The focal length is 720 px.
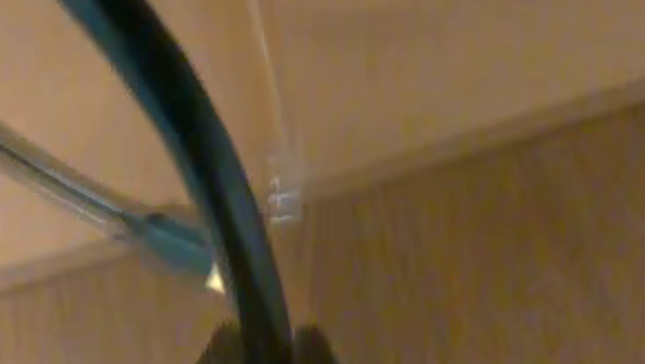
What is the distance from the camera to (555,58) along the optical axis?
0.418 metres

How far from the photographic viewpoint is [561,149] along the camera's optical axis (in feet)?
1.628

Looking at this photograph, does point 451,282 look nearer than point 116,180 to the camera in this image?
No

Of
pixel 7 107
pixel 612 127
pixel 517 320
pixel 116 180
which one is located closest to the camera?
pixel 7 107

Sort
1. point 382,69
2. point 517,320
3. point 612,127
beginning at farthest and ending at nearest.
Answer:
point 612,127 → point 517,320 → point 382,69

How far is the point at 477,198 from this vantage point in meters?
0.485

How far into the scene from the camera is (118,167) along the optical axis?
404 millimetres

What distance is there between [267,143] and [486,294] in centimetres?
16.8

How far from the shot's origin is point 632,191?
1.577ft

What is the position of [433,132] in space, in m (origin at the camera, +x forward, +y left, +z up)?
(0.456, -0.069, 0.032)

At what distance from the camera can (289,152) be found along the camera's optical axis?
0.427 m

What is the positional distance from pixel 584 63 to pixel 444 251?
14.5 centimetres

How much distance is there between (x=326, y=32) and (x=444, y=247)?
192 millimetres

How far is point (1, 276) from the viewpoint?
1.517ft

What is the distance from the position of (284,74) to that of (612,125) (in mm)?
263

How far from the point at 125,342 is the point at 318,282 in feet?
0.418

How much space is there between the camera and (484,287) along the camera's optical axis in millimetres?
461

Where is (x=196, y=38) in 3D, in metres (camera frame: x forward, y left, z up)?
(0.311, 0.056, 0.063)

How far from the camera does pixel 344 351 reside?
45.0 cm

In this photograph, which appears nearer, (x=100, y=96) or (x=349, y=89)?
(x=100, y=96)

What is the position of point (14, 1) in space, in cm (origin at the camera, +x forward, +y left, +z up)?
(26.7, 12.0, 7.0)

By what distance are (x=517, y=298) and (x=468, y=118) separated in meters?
0.114
